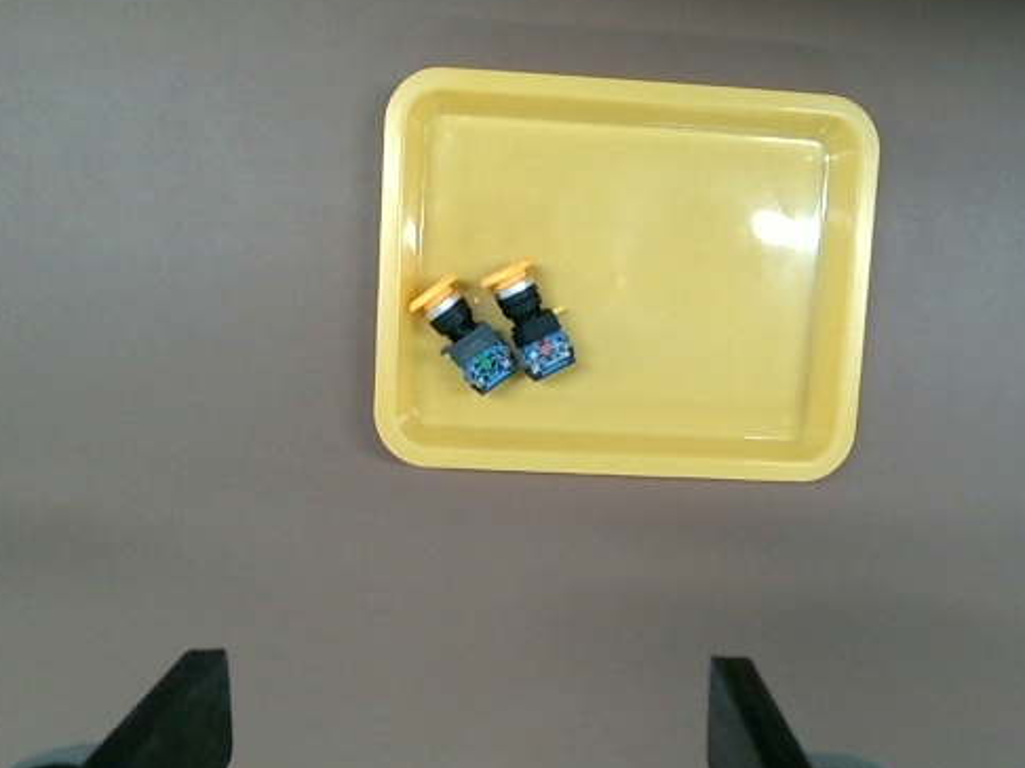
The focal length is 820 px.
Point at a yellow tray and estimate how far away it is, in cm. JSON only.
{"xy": [690, 216], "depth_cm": 58.0}
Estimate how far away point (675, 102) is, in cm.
55.3
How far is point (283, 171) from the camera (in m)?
0.562
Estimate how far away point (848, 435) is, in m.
0.581
